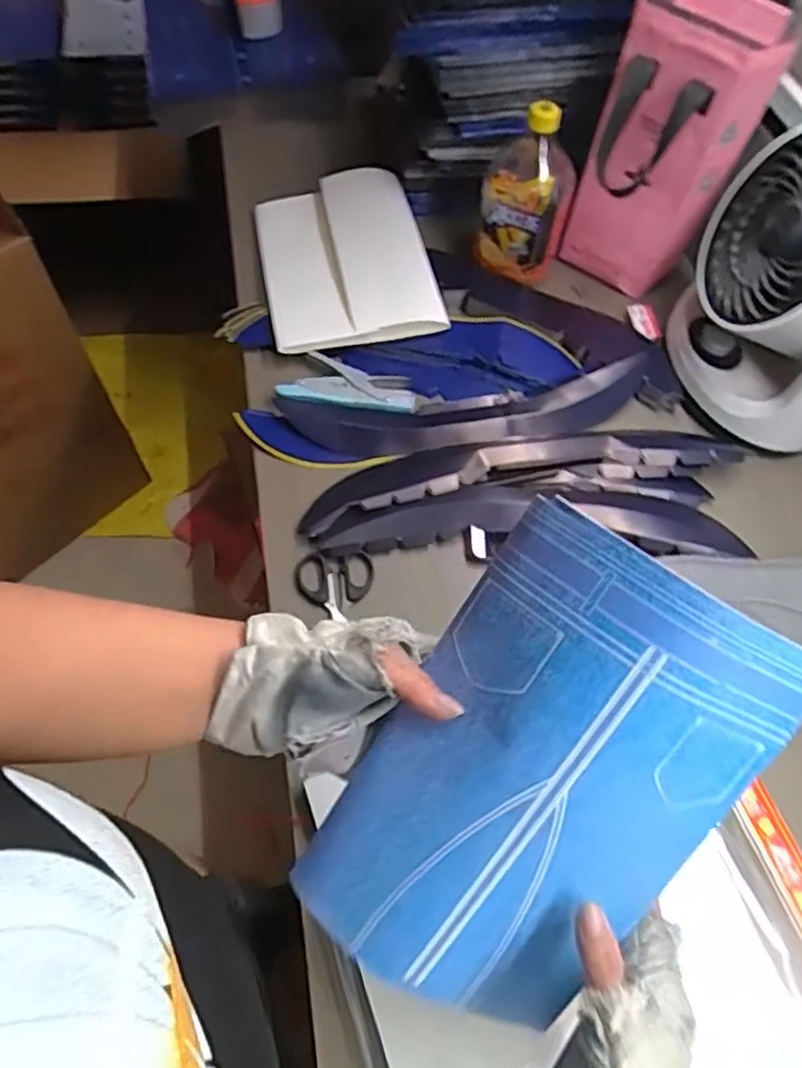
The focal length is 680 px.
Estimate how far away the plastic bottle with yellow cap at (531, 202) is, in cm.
81.6
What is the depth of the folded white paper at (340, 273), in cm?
102.5
